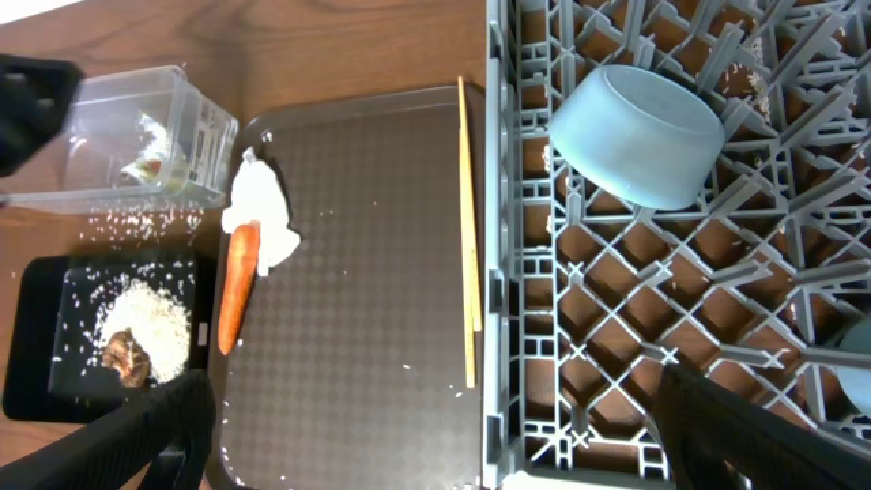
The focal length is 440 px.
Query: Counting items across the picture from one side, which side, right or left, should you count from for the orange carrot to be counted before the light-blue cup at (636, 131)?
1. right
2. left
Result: 2.
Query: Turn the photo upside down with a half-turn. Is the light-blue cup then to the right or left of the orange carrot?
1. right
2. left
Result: 2.
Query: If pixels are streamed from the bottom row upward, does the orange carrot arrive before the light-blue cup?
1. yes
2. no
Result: 1.
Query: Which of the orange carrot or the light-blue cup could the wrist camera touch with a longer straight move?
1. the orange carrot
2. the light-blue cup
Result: 1.
